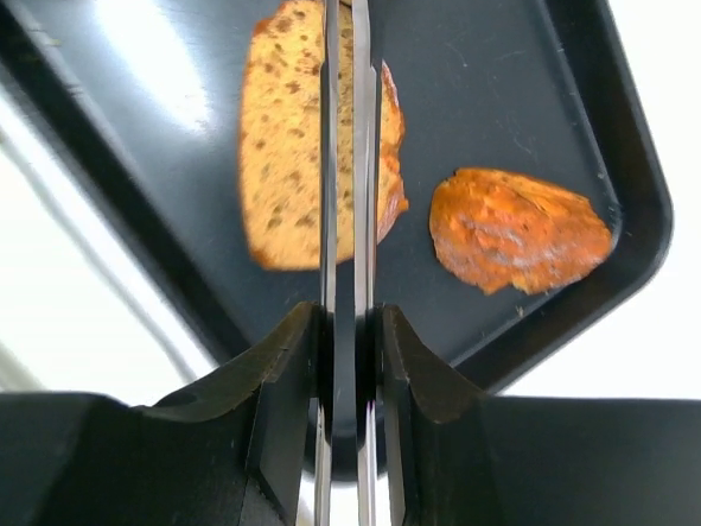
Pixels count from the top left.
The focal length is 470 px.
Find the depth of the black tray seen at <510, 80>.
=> Maybe 0.23 m.
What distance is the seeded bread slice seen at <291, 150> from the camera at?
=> It's 0.19 m away.
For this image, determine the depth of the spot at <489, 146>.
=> 0.23 m or so.
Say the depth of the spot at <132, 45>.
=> It's 0.19 m away.
